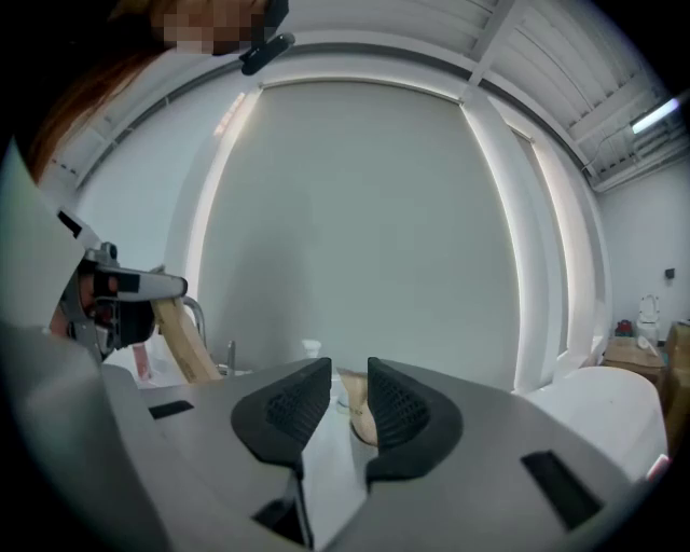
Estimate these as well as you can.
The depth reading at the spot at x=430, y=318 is 64 centimetres.
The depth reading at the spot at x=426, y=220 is 68 centimetres.
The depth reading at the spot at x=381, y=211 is 67 centimetres.
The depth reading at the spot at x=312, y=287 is 62 centimetres.
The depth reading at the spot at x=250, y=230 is 63 centimetres.
